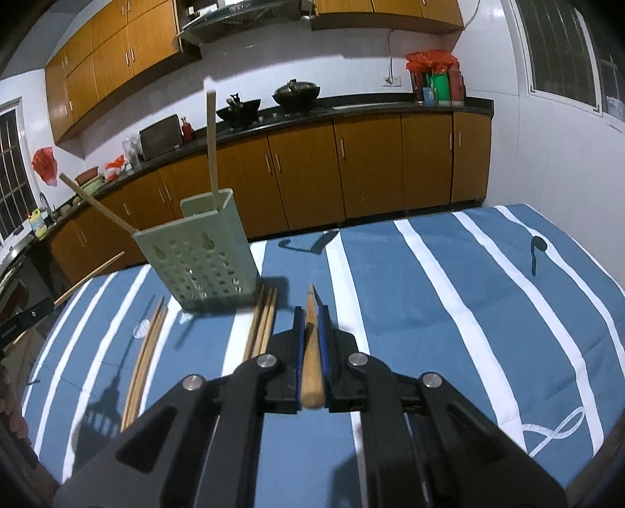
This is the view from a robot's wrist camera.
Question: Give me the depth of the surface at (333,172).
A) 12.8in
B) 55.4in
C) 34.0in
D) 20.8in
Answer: B

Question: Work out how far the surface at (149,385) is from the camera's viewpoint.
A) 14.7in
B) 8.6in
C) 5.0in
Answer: B

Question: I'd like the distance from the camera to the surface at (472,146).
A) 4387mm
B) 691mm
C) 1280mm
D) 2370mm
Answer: C

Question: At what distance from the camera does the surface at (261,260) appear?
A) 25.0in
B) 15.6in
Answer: B

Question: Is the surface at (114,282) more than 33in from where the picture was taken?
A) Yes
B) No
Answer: B

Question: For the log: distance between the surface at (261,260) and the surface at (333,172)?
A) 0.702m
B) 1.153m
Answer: B

